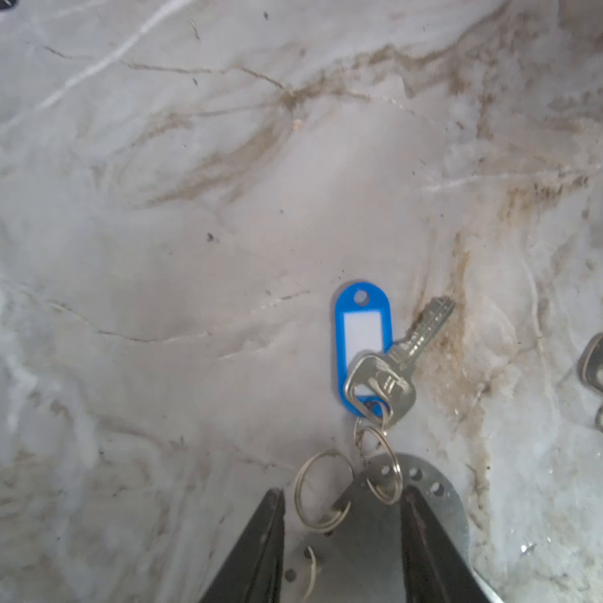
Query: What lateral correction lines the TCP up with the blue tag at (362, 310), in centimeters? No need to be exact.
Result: right: 1 cm
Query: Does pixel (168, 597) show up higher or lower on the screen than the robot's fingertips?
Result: lower
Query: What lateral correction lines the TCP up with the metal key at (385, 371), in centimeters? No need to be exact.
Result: right: 2 cm
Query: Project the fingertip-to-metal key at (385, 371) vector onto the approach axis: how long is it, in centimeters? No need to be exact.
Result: 4 cm
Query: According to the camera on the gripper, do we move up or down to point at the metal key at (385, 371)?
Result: up
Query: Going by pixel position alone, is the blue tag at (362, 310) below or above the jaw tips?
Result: above
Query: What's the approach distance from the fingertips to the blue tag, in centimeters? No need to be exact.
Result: 6 cm
